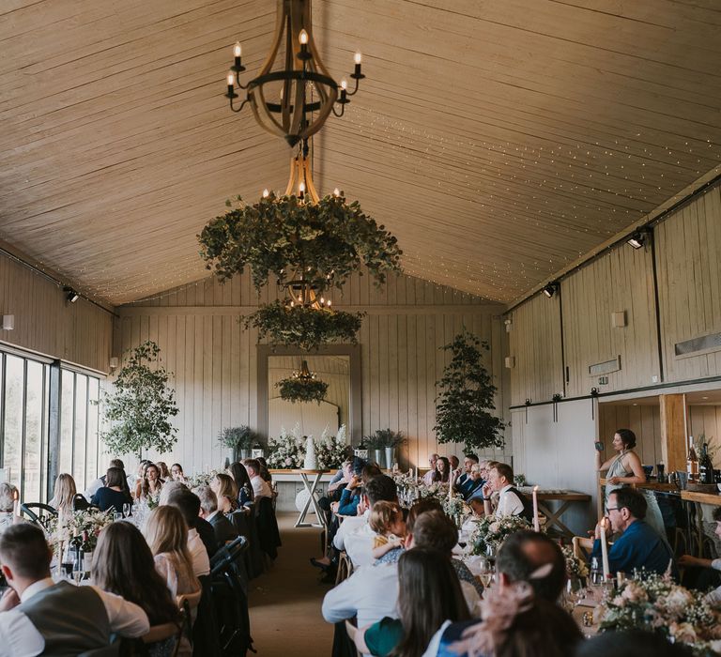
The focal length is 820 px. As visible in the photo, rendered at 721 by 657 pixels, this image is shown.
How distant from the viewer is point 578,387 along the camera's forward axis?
12156 mm

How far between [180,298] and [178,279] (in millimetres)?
885

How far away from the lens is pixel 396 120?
356 inches

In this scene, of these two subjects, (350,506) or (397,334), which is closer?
(350,506)

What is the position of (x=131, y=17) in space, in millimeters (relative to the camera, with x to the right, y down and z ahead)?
(-1812, -2467, 6488)

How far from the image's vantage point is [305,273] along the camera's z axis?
5824mm

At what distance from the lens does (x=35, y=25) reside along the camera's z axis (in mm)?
6141

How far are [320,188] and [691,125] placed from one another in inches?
293

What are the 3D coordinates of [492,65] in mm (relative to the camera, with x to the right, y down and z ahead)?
(1131, -2258, 7020)

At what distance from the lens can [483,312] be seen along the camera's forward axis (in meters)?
17.0

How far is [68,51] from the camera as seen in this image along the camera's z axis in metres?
6.62

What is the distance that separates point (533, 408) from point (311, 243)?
1011cm

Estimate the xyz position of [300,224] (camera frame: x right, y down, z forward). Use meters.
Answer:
(-0.39, -0.68, 5.34)

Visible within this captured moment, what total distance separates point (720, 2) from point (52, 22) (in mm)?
4752

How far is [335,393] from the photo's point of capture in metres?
16.7

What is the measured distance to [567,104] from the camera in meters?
7.33

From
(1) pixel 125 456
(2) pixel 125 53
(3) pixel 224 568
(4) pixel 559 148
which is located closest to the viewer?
(3) pixel 224 568

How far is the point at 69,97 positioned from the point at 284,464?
992cm

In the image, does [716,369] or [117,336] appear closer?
[716,369]

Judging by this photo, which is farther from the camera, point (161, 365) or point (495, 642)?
point (161, 365)

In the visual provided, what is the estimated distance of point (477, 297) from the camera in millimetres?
17016

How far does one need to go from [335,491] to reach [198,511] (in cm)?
532

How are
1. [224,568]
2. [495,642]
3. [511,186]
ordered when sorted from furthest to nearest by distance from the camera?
[511,186] > [224,568] > [495,642]
